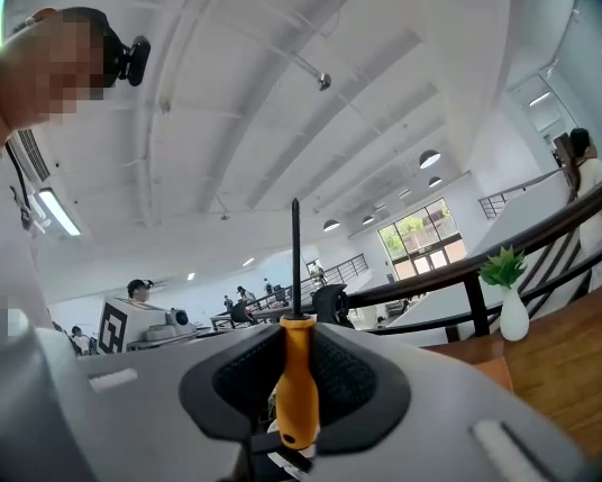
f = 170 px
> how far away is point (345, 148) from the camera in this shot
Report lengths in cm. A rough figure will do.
413 cm
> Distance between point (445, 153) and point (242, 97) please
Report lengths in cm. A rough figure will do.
665 cm
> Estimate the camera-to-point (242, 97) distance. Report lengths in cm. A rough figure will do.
197 cm
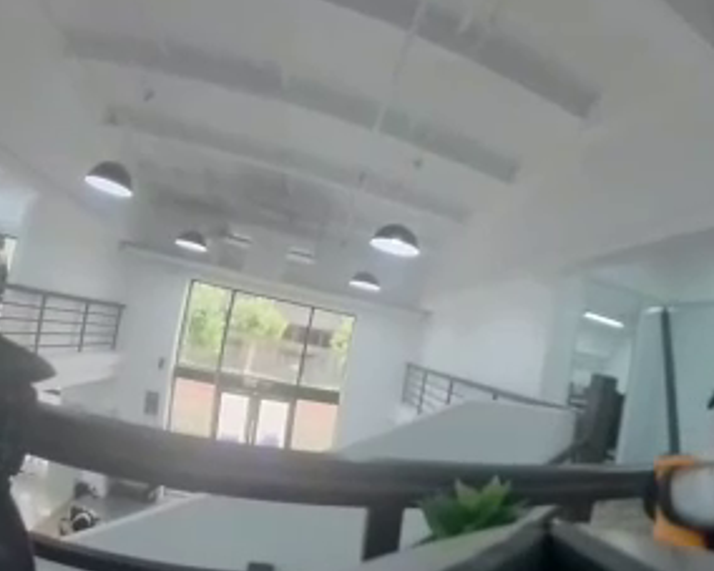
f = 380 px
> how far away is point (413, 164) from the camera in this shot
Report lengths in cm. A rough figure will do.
477 cm
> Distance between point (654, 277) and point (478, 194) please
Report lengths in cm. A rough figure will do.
268 cm
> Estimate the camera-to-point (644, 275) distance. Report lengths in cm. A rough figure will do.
346 cm
